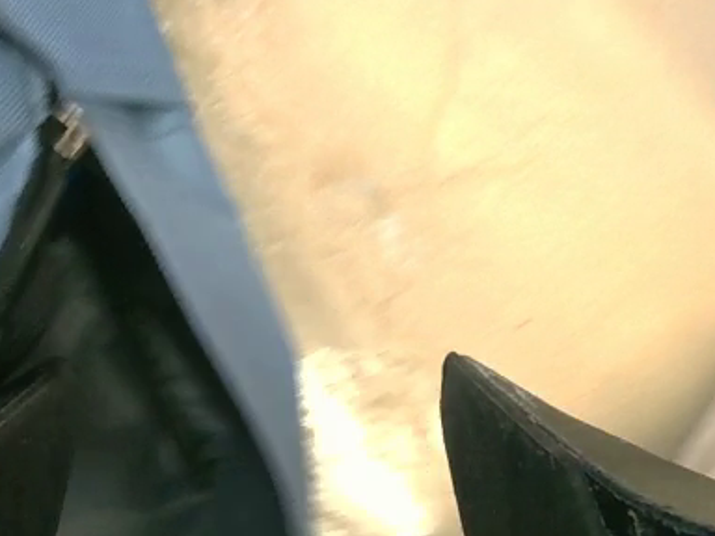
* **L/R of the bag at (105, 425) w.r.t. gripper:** Left.
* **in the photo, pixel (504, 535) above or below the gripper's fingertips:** Below.
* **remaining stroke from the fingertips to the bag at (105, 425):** 35 millimeters.
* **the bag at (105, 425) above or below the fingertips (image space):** Below.
